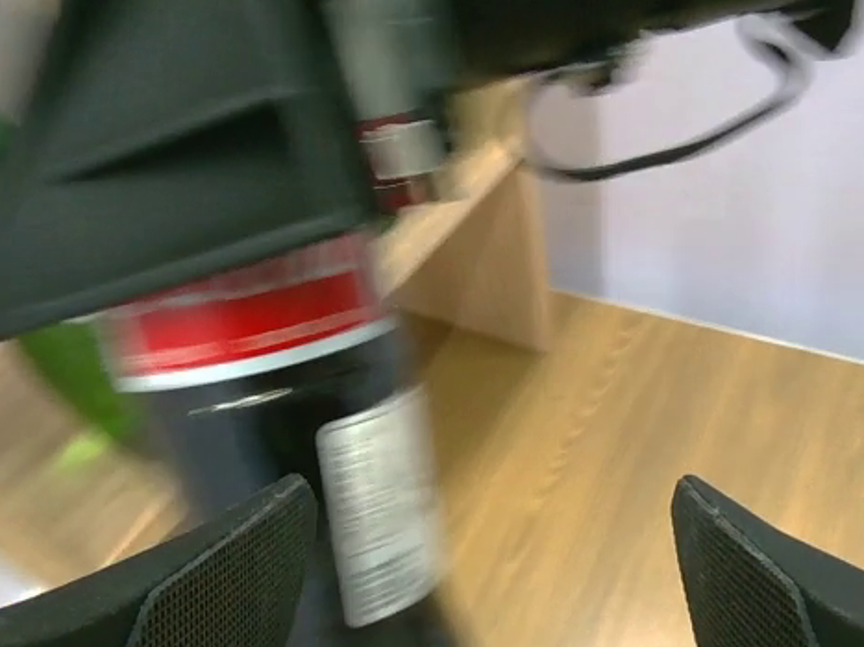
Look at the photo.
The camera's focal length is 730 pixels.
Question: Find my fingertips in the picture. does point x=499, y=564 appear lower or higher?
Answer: lower

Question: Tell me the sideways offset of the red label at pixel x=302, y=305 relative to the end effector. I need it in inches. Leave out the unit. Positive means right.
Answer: -1.4

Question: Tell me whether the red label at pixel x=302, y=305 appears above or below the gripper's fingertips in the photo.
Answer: above

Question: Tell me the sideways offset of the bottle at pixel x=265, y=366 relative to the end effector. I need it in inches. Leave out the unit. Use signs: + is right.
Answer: -1.7

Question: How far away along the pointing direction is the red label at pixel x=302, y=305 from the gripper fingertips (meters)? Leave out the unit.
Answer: 0.023

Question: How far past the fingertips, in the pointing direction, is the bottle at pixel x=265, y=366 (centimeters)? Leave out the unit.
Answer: 1.5

